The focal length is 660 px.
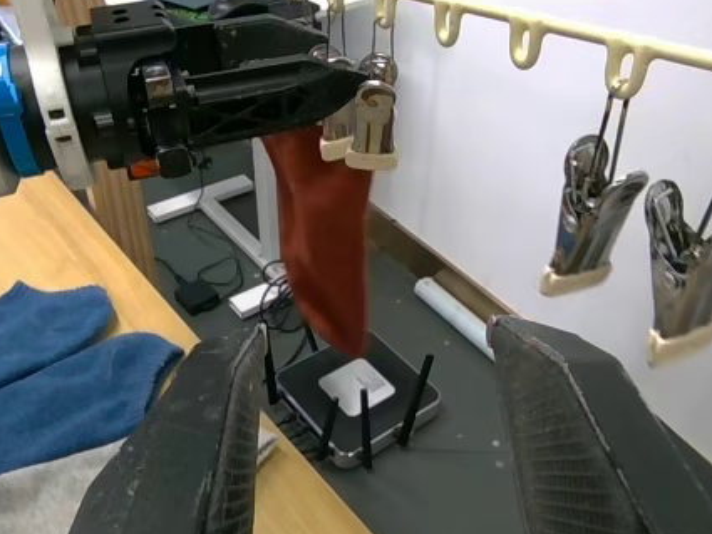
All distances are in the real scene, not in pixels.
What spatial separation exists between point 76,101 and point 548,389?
0.21m

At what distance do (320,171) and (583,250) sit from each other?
142 millimetres

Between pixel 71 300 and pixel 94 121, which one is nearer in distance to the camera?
pixel 94 121

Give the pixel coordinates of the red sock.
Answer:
(324, 241)

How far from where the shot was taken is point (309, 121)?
10.98 inches

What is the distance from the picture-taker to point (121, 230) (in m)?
0.65

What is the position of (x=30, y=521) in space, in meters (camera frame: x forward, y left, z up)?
(0.356, 0.183, -0.144)

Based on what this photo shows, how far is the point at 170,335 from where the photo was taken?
0.48 m

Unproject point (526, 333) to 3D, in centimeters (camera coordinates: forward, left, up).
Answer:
(9.4, -2.4, -1.0)

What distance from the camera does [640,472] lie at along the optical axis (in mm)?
64

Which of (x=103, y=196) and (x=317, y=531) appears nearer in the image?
(x=317, y=531)

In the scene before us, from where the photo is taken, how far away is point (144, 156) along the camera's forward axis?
25.7 cm

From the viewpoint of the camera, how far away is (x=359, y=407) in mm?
1213

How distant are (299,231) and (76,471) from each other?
19.5cm

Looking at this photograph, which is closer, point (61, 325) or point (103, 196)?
point (61, 325)

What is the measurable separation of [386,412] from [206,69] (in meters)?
1.01

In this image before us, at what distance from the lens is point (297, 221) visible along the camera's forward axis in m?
0.40

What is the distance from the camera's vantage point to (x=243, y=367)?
3.29 inches
